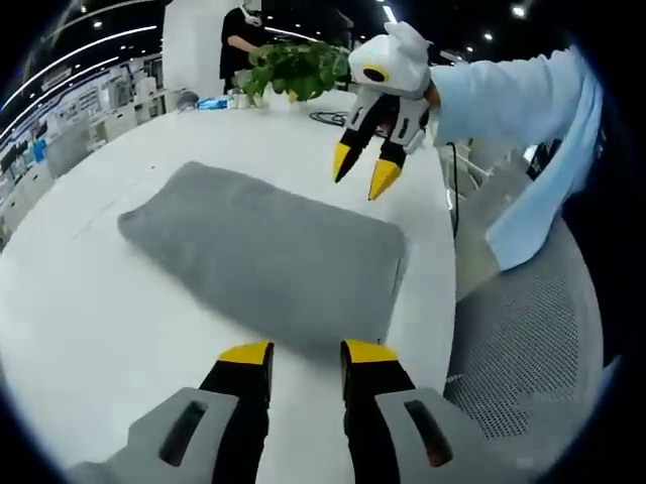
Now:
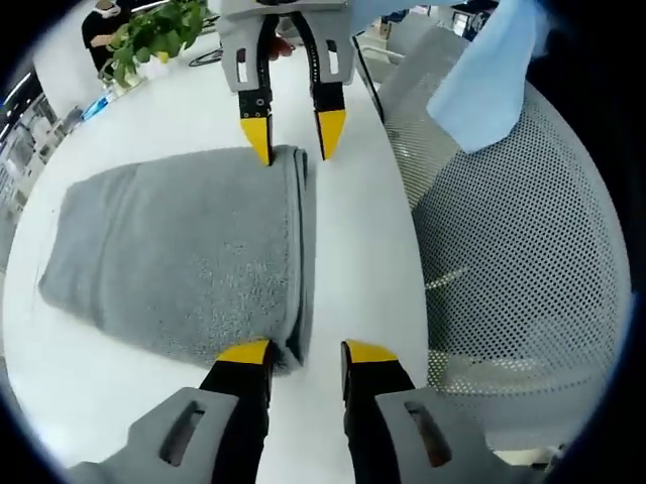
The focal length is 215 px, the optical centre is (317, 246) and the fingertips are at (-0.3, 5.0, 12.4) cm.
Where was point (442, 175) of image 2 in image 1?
[481, 285]
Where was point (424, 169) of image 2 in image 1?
[470, 278]
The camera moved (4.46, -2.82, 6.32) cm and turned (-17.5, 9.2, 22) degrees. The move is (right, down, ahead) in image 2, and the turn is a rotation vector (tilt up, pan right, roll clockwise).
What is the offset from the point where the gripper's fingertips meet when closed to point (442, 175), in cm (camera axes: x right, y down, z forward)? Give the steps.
Match in image 1: (481, 285)
Lens distortion: too large to triangulate
Depth by eye ≈ 17.1 cm
Right of the camera ≈ 11.9 cm
Down from the camera ≈ -6.7 cm
Offset = (right, down, depth) - fingertips = (11.9, -6.7, 17.1) - (-0.3, 5.0, 12.4) = (12.2, -11.7, 4.7) cm
Between the fingers? no
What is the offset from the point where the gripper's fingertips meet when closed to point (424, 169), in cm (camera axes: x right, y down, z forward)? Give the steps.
Match in image 1: (470, 278)
Lens distortion: too large to triangulate
Depth by eye ≈ 18.6 cm
Right of the camera ≈ 10.7 cm
Down from the camera ≈ -7.7 cm
Offset = (right, down, depth) - fingertips = (10.7, -7.7, 18.6) - (-0.3, 5.0, 12.4) = (11.0, -12.7, 6.2) cm
Between the fingers? no
